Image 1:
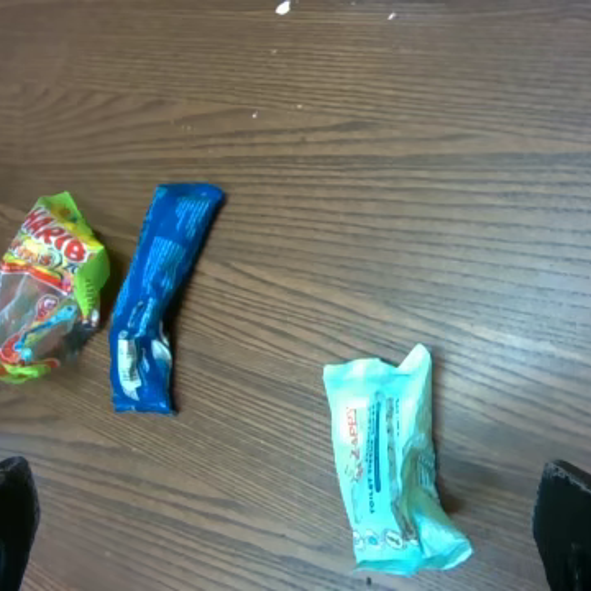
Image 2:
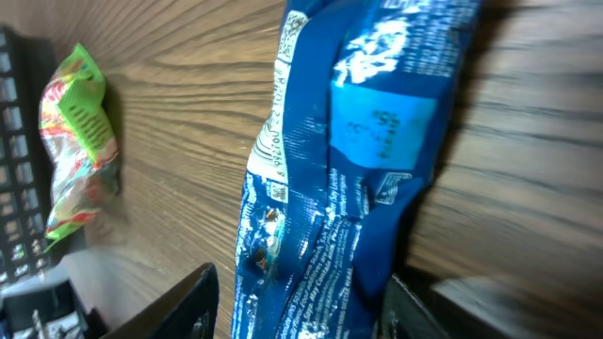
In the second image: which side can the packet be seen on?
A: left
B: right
A
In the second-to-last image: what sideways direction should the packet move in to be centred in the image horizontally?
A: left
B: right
B
